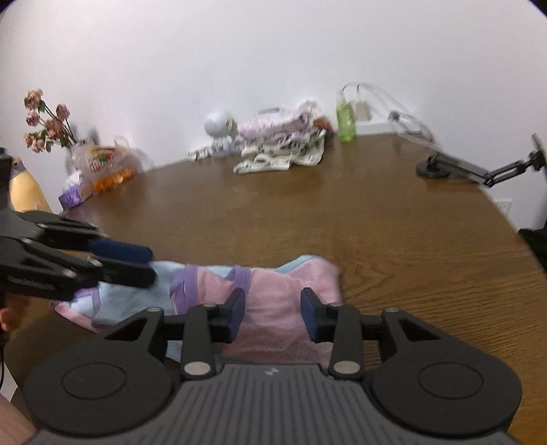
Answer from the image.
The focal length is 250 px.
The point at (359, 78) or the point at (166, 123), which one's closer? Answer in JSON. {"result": "point at (359, 78)"}
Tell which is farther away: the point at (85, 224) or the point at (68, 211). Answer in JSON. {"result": "point at (68, 211)"}
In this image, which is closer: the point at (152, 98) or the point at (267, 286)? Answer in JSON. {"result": "point at (267, 286)"}
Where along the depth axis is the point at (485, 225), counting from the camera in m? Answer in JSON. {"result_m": 0.213}
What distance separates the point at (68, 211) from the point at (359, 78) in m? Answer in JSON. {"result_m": 1.133}
